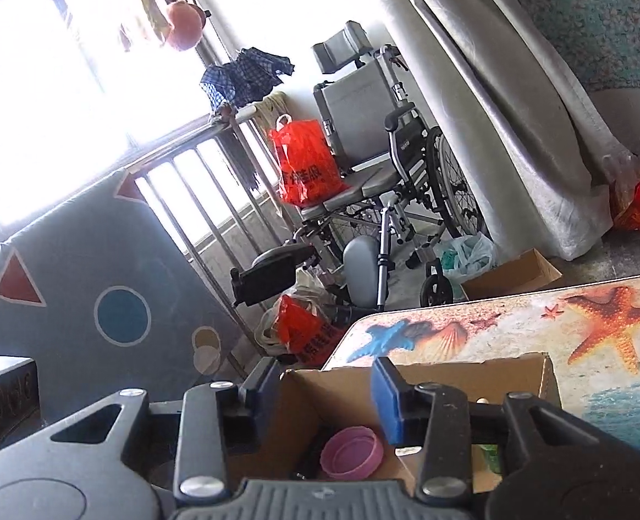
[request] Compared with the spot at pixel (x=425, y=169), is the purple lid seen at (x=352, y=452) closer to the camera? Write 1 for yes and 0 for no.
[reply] 1
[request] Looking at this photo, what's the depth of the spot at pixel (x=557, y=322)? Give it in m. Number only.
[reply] 0.47
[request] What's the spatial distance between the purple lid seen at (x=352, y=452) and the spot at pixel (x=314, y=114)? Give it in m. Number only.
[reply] 1.91
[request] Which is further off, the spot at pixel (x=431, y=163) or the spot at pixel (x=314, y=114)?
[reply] spot at pixel (x=314, y=114)
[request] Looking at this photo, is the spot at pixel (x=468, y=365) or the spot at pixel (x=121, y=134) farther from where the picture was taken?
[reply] spot at pixel (x=121, y=134)
